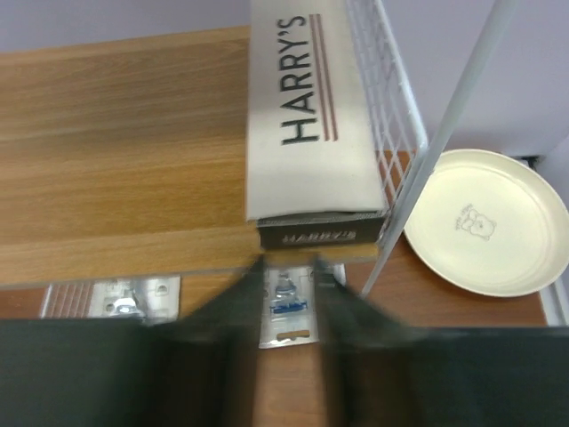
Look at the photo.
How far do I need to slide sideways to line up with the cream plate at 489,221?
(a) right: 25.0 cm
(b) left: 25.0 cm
a
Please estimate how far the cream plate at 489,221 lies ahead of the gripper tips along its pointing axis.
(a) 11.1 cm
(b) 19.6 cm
b
